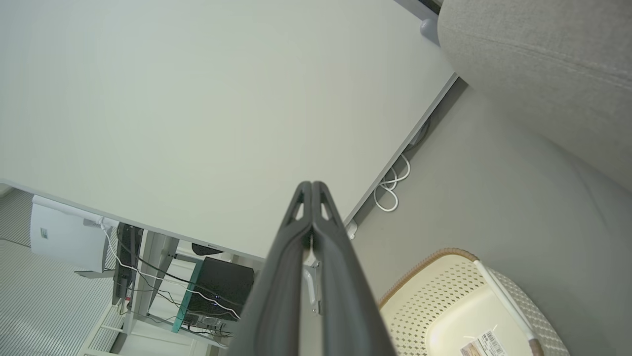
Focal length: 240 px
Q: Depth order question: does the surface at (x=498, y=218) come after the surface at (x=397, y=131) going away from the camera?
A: no
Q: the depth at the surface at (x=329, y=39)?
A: 603 millimetres
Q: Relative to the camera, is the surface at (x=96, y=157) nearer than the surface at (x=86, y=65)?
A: no
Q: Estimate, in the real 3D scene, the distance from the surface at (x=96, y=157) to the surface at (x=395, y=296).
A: 904 millimetres
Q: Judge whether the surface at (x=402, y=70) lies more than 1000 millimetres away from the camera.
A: no
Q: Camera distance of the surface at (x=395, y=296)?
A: 491 millimetres
